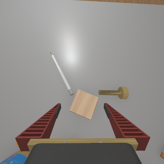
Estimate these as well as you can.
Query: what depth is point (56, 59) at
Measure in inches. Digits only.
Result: 8.8
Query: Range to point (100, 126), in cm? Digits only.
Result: 17.4
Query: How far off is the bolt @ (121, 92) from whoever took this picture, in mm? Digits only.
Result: 176
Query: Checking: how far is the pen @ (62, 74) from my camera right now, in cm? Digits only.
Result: 19.9
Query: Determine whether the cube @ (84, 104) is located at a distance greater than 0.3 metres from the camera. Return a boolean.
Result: False
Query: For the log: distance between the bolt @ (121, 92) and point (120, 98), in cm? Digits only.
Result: 1.4
